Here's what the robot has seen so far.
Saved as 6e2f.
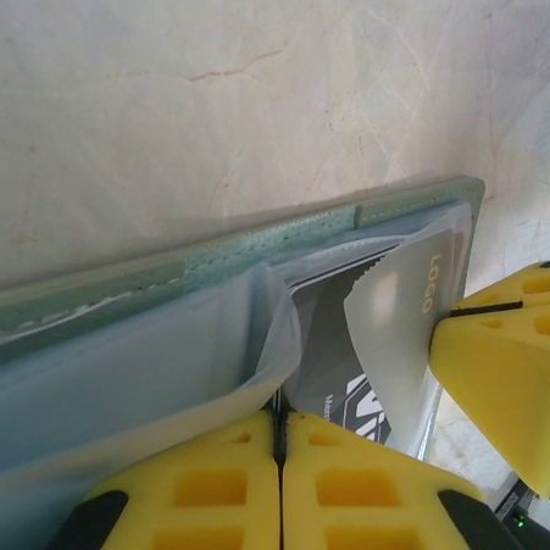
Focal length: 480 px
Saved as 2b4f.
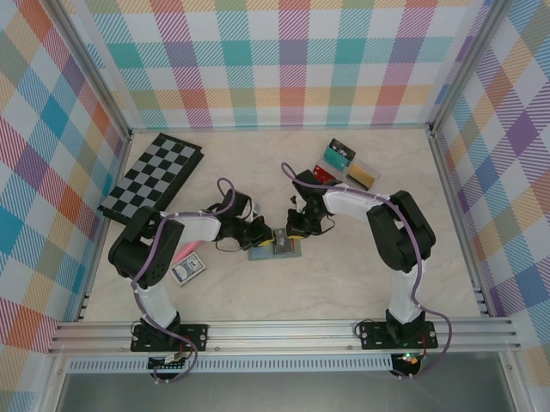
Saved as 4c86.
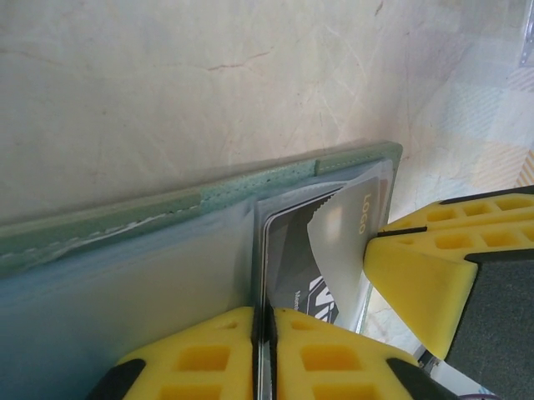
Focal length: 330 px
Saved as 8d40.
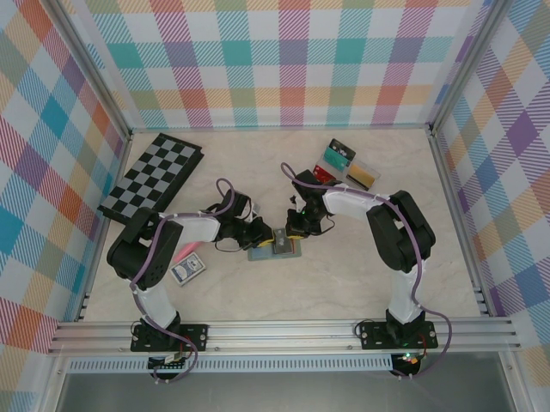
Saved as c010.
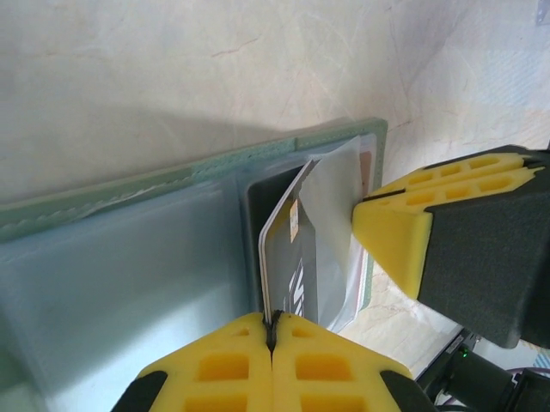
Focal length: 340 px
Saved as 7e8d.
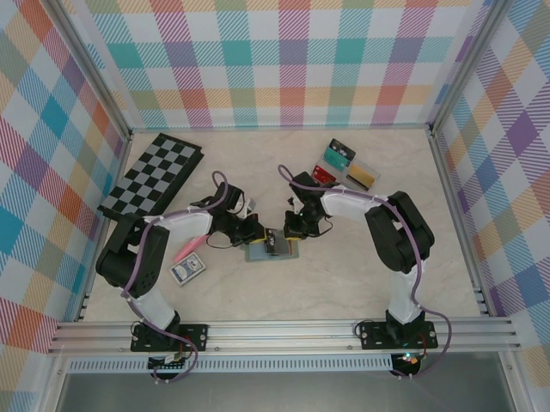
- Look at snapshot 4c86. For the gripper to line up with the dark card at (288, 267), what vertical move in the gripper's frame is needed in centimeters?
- up 1.2 cm
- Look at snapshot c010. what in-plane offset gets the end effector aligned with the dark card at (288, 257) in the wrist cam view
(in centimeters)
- right 0.5 cm, then up 1.1 cm
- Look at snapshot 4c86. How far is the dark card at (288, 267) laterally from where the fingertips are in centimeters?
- right 0.7 cm
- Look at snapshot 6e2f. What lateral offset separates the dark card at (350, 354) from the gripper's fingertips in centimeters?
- right 1.5 cm
